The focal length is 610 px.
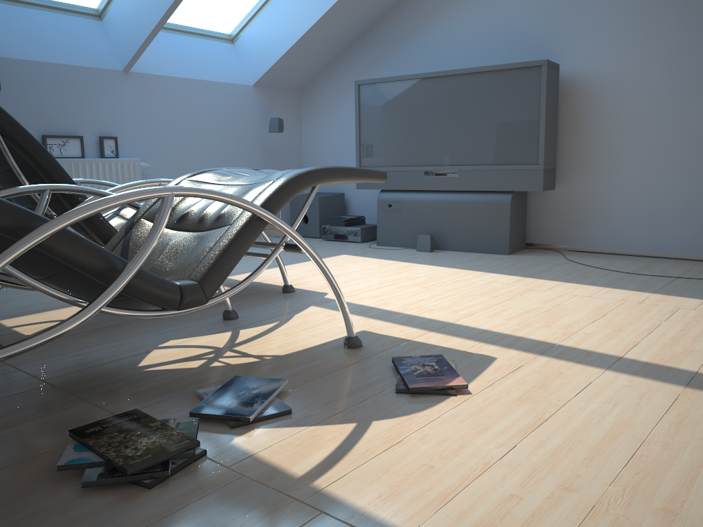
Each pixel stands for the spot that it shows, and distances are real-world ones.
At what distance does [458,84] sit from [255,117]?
219 centimetres

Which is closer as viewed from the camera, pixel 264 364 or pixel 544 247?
pixel 264 364

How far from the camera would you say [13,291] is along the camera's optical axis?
144 inches

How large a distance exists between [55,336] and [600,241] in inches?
165

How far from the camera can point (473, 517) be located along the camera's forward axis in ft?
4.10

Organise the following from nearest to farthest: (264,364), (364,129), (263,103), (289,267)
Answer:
(264,364) → (289,267) → (364,129) → (263,103)

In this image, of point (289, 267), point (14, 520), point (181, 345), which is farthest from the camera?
point (289, 267)

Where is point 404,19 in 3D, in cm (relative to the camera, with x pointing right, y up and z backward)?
(48, 224, -558)

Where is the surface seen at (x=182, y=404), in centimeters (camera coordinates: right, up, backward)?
(-52, -43, -187)

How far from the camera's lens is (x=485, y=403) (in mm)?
1838

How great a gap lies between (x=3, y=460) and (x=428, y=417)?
1.12 metres

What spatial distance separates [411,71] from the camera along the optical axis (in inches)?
221

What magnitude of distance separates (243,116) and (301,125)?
0.81m

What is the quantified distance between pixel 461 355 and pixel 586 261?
249cm

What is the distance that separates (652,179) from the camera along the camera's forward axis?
4.44 m

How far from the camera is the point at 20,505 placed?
1328mm

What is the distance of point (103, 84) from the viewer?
190 inches

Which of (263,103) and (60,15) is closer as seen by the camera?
(60,15)

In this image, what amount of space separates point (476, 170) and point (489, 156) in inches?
5.9

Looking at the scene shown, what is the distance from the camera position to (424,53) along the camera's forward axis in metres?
5.50

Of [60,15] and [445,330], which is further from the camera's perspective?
[60,15]

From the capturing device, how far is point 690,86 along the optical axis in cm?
420

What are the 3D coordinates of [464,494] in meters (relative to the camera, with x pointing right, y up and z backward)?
(0.25, -0.51, -1.34)
